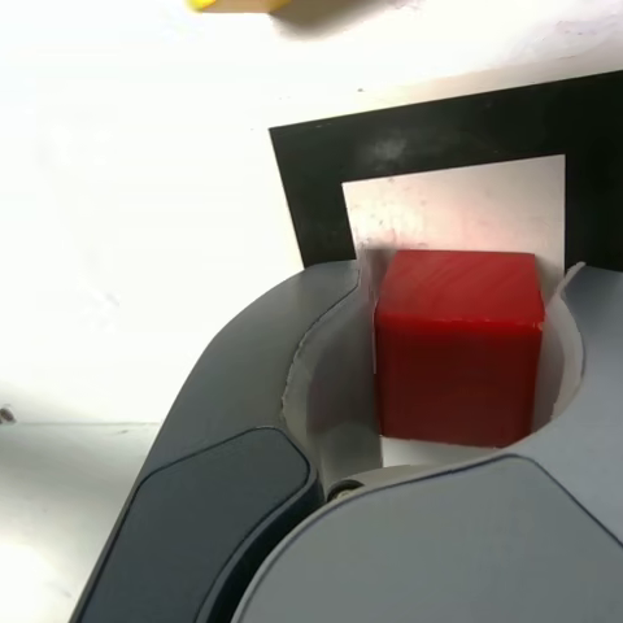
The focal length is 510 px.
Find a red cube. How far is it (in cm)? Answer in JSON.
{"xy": [460, 314], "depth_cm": 12.0}
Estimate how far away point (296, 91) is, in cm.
13.8
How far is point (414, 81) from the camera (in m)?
0.13
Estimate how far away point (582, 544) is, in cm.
5.3
